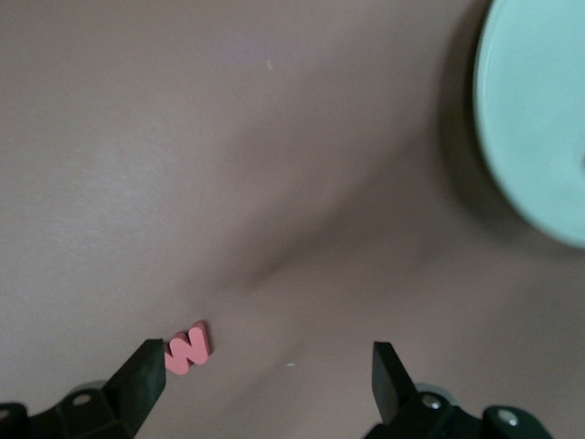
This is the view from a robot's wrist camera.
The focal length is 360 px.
<question>Tell me the sideways offset of the pale mint-green plate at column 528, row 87 relative to the end effector. Measure in inches.</question>
<answer>Right by 6.0 inches.</answer>
<question>vertical offset of the pale mint-green plate from the tool axis in the tool frame, in inches?</question>
<answer>Up by 5.3 inches.</answer>
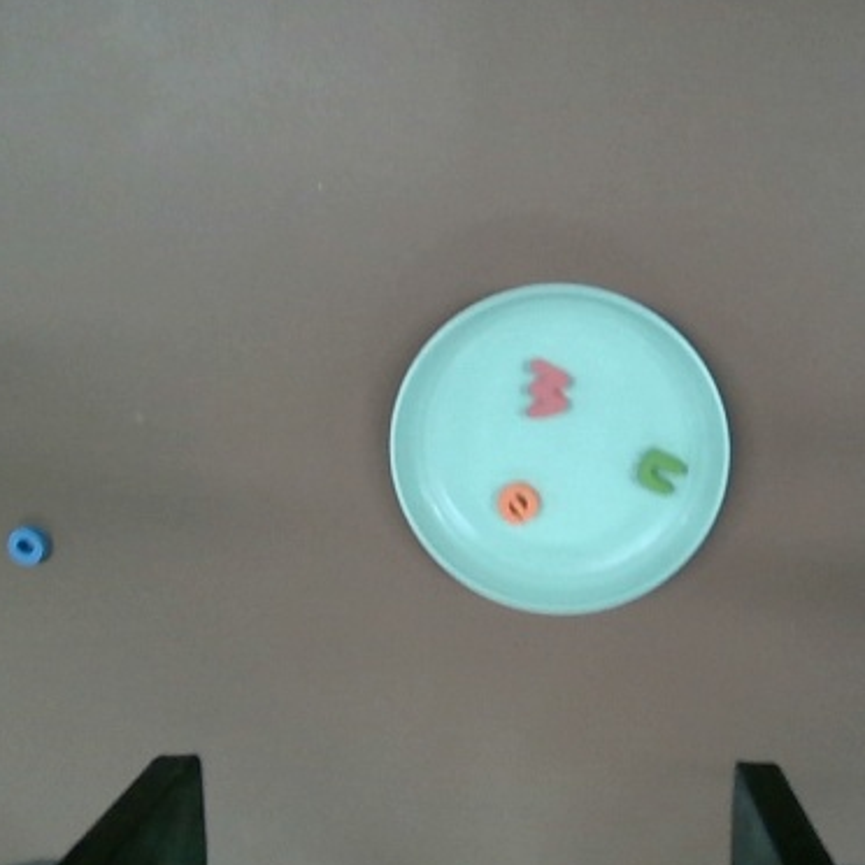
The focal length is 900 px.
<question>Tell me the sideways offset of the blue plate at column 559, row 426 relative to the end effector. Measure in inches.</question>
<answer>Right by 1.1 inches.</answer>
<question>vertical offset of the blue plate from the tool axis in the tool frame, in inches?</question>
<answer>Up by 1.3 inches.</answer>
